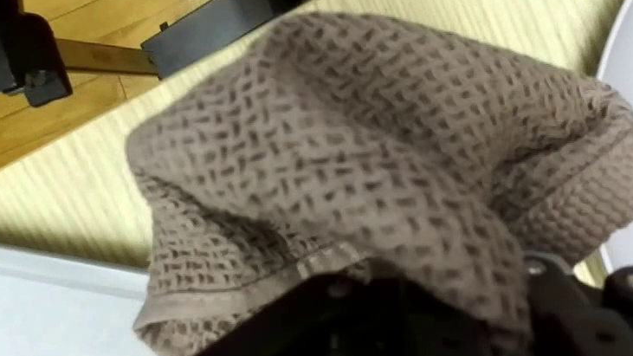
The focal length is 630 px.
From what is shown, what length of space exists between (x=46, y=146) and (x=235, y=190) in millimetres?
203

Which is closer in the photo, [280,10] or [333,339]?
[333,339]

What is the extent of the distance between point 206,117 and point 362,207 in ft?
0.133

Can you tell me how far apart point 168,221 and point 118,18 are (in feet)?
3.283

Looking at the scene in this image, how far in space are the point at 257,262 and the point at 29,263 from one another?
0.190 meters

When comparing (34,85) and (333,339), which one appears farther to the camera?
(34,85)

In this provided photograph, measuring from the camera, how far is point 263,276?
0.482ft

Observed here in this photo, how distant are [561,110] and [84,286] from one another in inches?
9.34

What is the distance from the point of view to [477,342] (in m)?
0.097

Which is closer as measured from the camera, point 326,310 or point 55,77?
point 326,310

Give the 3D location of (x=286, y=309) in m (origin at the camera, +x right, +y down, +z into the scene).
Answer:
(-0.005, 0.024, 0.116)

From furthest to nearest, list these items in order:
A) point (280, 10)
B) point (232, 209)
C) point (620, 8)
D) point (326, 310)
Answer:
point (280, 10) → point (620, 8) → point (232, 209) → point (326, 310)

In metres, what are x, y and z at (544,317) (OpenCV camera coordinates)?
(0.039, 0.024, 0.109)

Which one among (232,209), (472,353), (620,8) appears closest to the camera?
(472,353)

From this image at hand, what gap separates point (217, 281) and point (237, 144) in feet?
0.118

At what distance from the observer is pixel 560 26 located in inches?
9.79

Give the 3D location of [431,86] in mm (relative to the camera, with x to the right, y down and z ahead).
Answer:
(25, -20, 139)

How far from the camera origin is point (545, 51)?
0.825 feet

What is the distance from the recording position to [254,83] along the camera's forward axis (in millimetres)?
133

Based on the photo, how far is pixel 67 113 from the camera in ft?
3.630

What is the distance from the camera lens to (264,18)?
3.132ft

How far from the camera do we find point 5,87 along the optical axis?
0.281m

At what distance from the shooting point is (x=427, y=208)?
11.8cm
